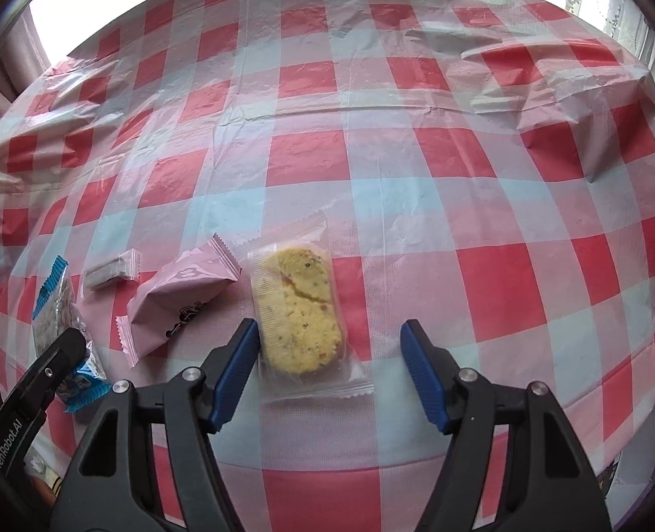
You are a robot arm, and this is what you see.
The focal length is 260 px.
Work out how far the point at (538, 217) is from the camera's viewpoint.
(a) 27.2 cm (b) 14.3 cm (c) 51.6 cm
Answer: b
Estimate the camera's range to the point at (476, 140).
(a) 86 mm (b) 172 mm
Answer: b
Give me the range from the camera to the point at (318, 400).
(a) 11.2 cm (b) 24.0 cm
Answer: a
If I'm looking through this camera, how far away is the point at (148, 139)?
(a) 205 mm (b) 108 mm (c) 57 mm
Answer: a
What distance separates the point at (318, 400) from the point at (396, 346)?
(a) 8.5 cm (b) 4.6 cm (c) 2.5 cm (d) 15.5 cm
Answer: b
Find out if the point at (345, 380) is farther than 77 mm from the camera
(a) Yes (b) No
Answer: a
